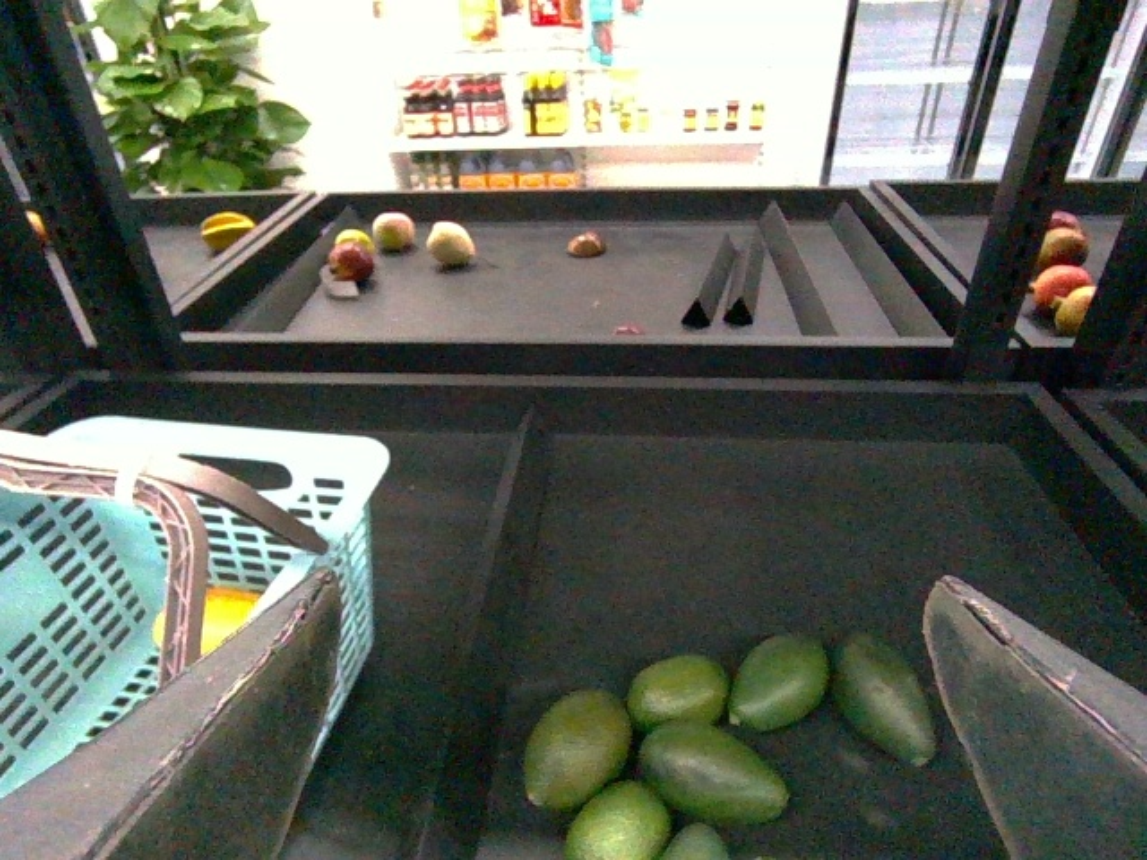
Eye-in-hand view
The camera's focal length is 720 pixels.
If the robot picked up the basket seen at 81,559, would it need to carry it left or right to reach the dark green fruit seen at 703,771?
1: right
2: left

1: right

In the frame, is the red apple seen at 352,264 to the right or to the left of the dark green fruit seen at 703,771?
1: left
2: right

1: left

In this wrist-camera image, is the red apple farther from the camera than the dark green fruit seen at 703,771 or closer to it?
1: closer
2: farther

2: farther

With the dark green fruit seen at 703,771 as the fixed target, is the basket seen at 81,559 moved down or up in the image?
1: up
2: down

2: down

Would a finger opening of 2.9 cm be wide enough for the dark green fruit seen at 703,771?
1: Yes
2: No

2: No

